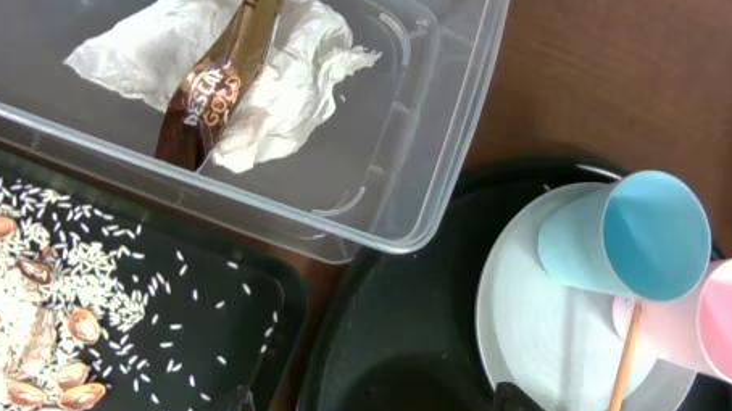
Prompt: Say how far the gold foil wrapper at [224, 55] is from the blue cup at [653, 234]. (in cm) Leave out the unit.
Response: 27.6

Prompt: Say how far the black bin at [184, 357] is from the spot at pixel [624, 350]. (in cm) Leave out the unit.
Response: 29.1

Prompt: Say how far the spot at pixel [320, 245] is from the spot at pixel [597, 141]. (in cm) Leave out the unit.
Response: 23.5

